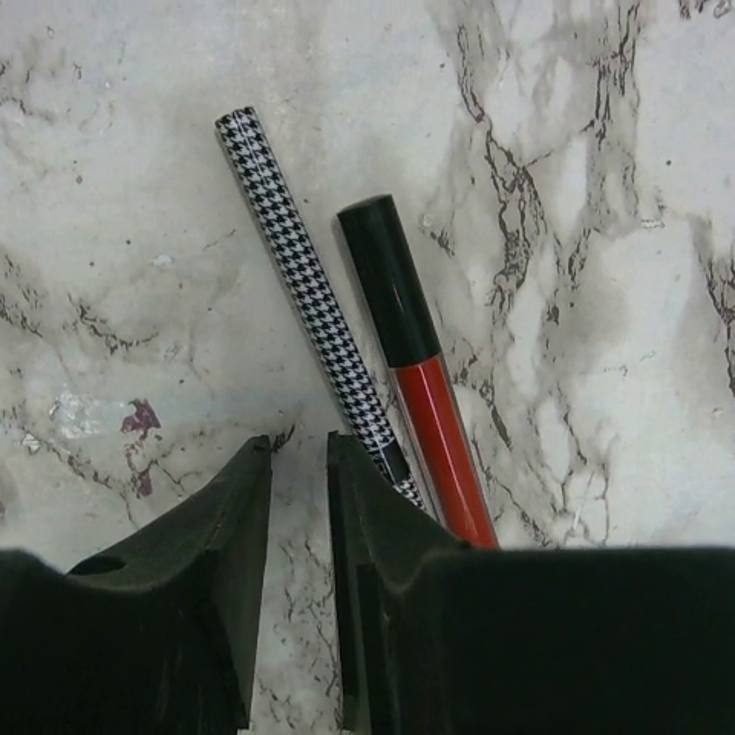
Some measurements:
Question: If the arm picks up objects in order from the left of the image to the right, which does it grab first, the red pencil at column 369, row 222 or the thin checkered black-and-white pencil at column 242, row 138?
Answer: the thin checkered black-and-white pencil

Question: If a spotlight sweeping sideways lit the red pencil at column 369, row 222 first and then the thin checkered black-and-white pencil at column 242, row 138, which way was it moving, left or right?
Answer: left

